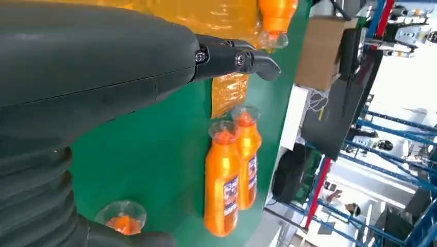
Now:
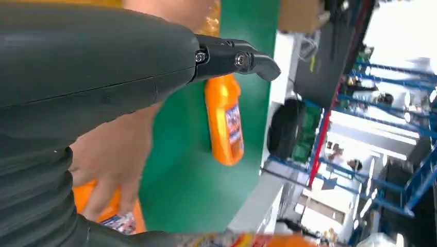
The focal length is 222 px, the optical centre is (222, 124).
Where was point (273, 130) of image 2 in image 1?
[279, 173]
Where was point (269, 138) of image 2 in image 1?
[274, 180]
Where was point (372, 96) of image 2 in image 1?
[372, 142]
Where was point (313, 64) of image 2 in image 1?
[322, 113]
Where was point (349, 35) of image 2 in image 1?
[359, 93]
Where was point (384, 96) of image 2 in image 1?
[383, 143]
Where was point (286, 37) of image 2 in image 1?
[301, 91]
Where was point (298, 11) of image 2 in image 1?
[315, 69]
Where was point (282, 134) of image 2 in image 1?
[288, 177]
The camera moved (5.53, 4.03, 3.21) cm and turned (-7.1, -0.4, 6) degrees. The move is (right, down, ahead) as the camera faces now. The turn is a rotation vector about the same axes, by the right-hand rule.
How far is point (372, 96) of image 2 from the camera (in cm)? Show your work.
Same point in image 1: (372, 142)
Lens distortion: small
Corrected for the turn = (372, 142) rotated by (7.1, 0.4, -6) degrees = (374, 99)
Disparity in y = 99 - 96 = 3 px, too small to triangulate
Depth by eye ≈ 400.5 cm
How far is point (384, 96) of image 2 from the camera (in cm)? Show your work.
Same point in image 1: (383, 143)
Lens distortion: small
Corrected for the turn = (383, 143) rotated by (7.1, 0.4, -6) degrees = (385, 98)
Disparity in y = 98 - 96 = 2 px, too small to triangulate
Depth by eye ≈ 406.5 cm
